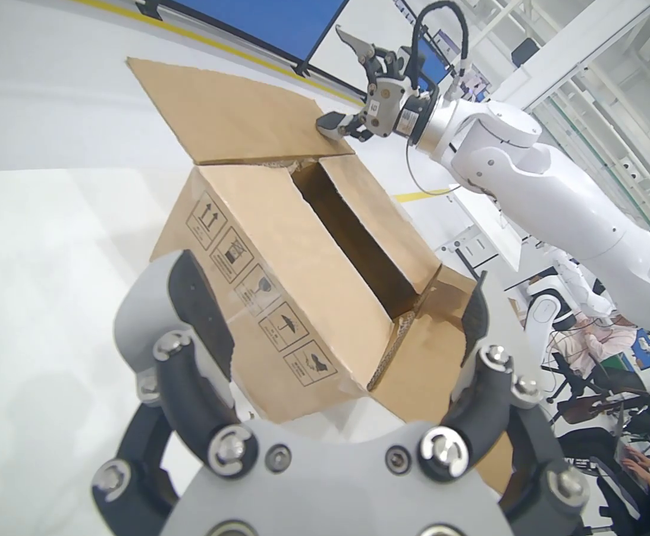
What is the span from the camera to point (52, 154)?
0.97 metres

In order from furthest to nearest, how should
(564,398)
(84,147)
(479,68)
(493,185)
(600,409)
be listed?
(479,68) > (564,398) > (600,409) > (84,147) > (493,185)

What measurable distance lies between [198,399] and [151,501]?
0.97 inches

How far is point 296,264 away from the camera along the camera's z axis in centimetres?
25.4

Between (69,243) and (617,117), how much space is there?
682.5 centimetres

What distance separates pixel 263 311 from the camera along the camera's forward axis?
0.26 m

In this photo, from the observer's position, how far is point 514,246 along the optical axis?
173.1cm

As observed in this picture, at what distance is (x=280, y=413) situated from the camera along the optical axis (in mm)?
298

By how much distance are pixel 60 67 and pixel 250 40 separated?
5.720 ft

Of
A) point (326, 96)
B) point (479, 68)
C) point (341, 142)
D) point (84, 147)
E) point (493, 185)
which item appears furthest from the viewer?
point (479, 68)

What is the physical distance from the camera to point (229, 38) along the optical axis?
7.535ft

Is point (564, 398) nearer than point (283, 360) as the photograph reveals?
No

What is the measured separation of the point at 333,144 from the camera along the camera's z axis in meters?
0.42

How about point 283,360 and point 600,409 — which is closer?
point 283,360

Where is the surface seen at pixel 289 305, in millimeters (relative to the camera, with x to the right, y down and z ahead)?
(-28, 31, 236)

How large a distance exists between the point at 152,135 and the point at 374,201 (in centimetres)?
135.5

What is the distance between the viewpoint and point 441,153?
13.78 inches

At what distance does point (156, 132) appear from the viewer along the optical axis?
4.374ft

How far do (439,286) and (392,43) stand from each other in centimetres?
399.0

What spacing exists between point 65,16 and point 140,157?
0.95 metres

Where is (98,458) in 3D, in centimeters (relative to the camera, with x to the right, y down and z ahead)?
(-18.6, 15.6, 22.9)

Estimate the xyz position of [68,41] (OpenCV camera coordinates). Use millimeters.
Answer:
(-1227, -1071, 1247)

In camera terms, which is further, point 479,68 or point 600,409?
point 479,68
